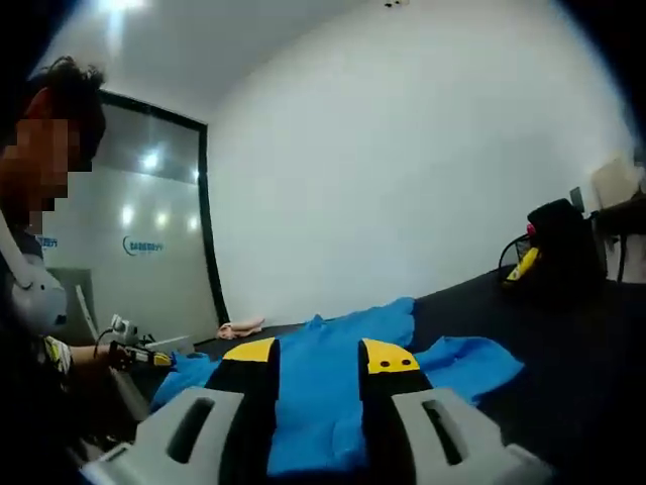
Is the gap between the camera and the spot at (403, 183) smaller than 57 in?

Yes.

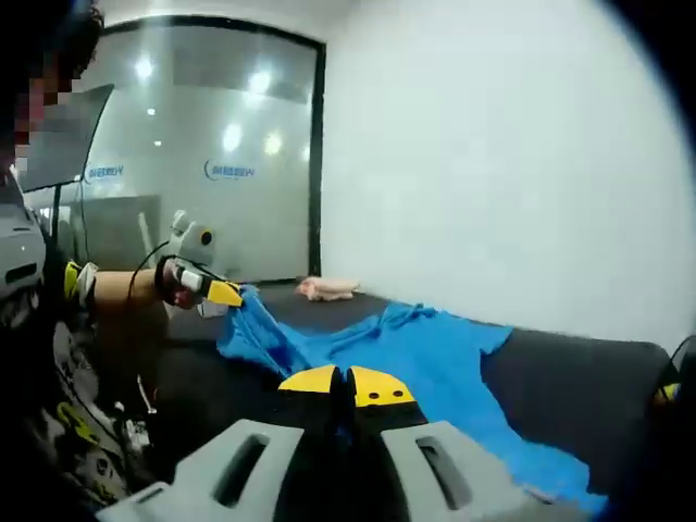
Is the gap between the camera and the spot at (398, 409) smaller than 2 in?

No.

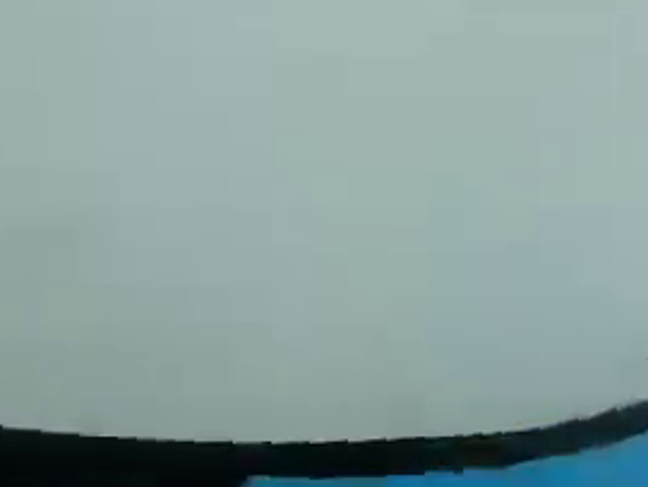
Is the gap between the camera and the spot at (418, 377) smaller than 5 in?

No.

